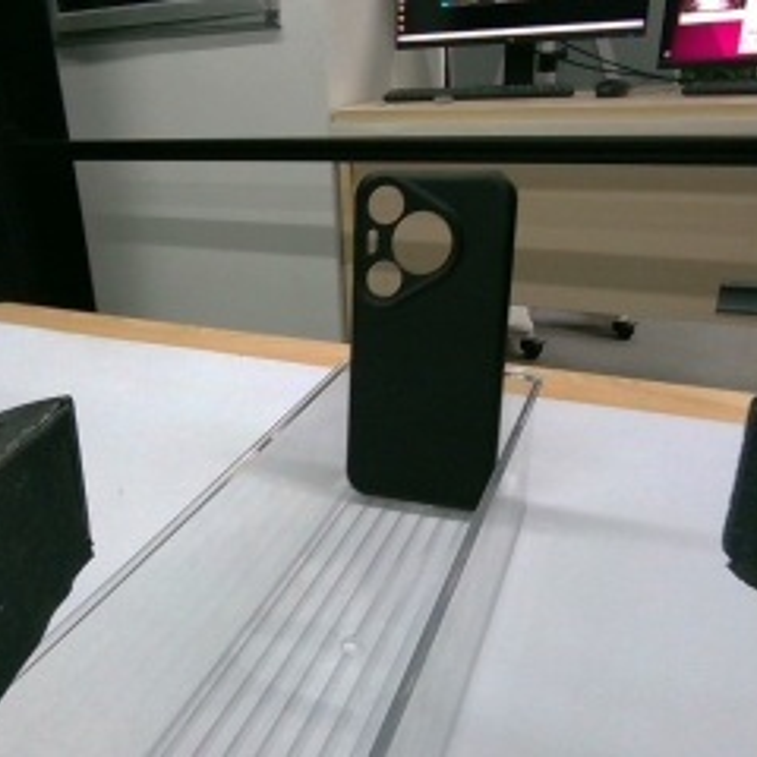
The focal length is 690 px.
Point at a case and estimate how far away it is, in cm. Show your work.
Position in the image: (427, 339)
Endpoints: (426, 502), (436, 171)
Span in the image = √((436 - 426)² + (502 - 171)²) = 331 px
Actual span ≈ 16.2 cm
Depth = focal length × actual span / span in the image = 690 × 16.2 / 331 = 33.8 cm
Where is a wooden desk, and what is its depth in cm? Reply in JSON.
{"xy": [686, 238], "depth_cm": 133.8}
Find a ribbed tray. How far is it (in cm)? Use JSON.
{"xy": [354, 616], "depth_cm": 28.5}
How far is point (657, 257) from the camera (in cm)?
137.5
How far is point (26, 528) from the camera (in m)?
0.078
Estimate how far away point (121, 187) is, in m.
1.818
